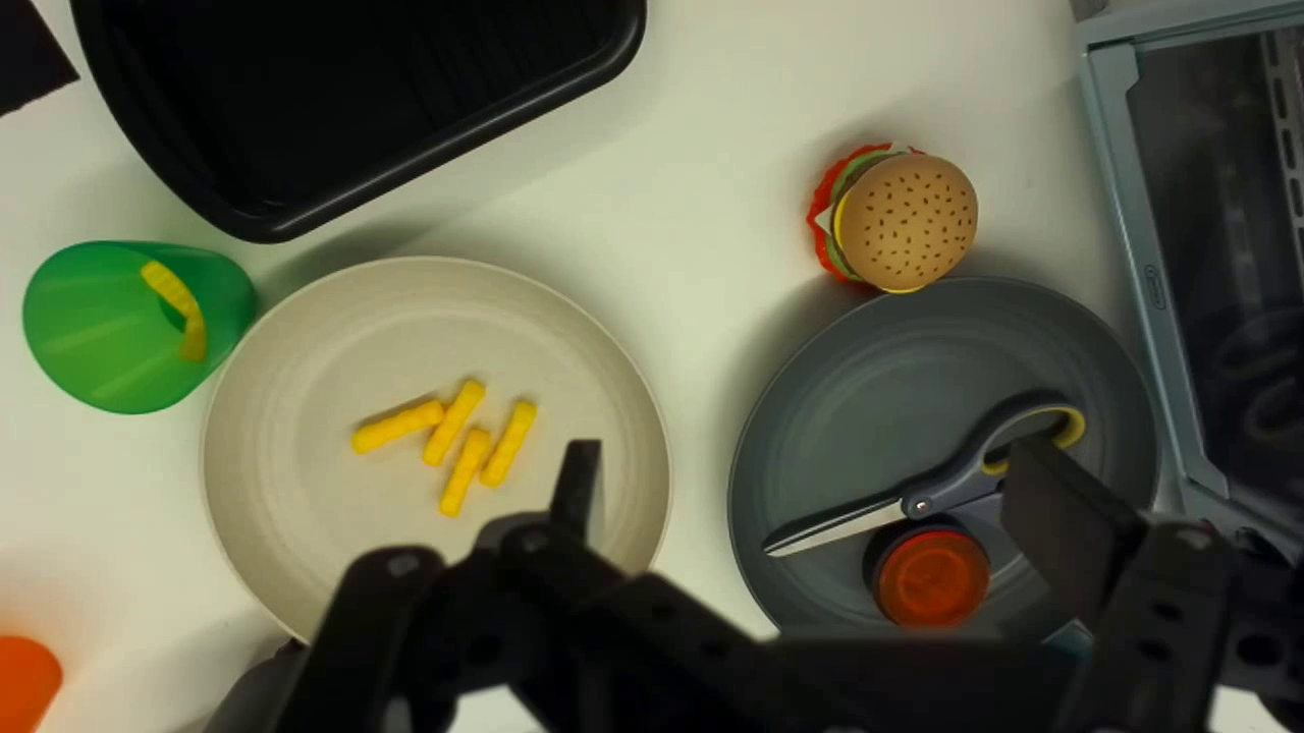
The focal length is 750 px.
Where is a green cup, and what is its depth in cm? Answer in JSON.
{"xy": [102, 332], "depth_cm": 35.5}
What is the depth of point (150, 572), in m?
0.44
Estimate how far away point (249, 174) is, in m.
0.38
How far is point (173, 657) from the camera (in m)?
0.46
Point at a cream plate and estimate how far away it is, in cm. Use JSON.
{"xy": [337, 345], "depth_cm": 40.2}
